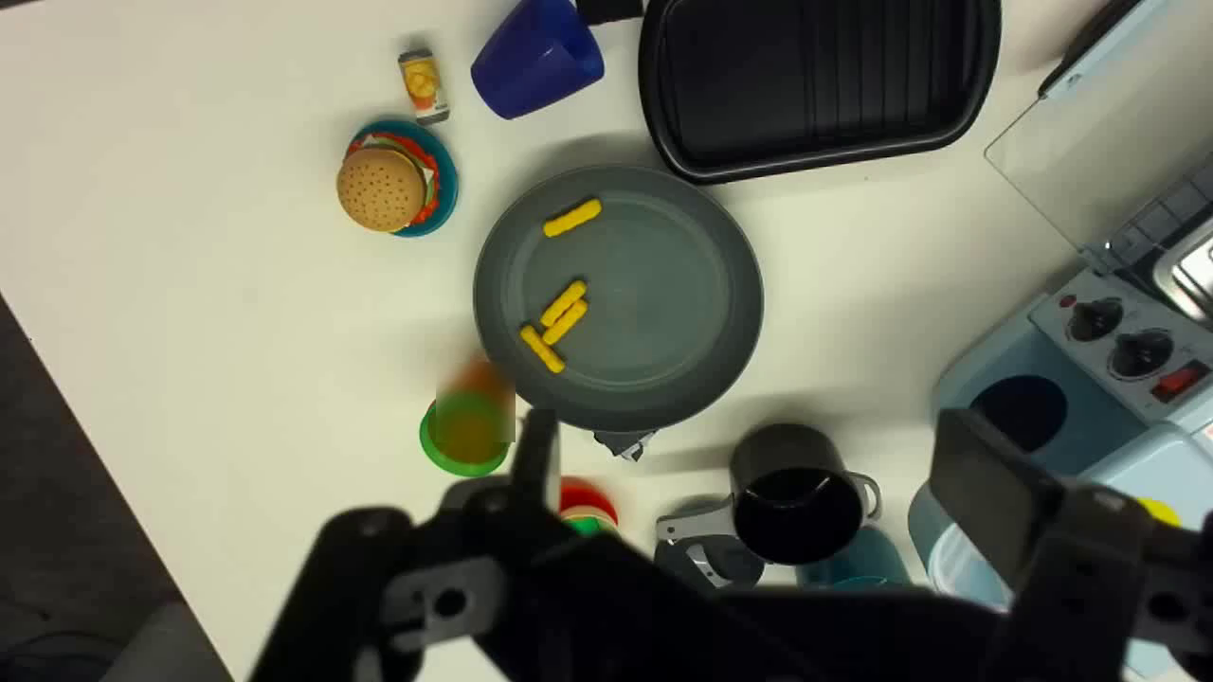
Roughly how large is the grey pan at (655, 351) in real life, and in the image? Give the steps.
True span ≈ 25.2 cm
Edge pixels: (474, 299), (762, 299)
Span in the image = 762 - 474 = 288 px
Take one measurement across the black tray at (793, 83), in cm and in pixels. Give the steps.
True span ≈ 25.6 cm
Edge pixels: (641, 91), (986, 91)
Span in the image = 986 - 641 = 345 px
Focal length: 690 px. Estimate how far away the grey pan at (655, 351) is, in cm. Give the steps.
Depth = focal length × true span / span in the image = 690 × 25.2 / 288 = 60.4 cm
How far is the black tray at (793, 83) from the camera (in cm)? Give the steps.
Depth = focal length × true span / span in the image = 690 × 25.6 / 345 = 51.2 cm
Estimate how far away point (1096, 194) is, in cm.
57.0
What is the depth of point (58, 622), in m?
1.96
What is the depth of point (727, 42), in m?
0.54
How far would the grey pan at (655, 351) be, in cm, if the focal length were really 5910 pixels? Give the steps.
Depth = focal length × true span / span in the image = 5910 × 25.2 / 288 = 517.1 cm
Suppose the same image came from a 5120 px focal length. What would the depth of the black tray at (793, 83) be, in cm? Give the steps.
Depth = focal length × true span / span in the image = 5120 × 25.6 / 345 = 379.9 cm
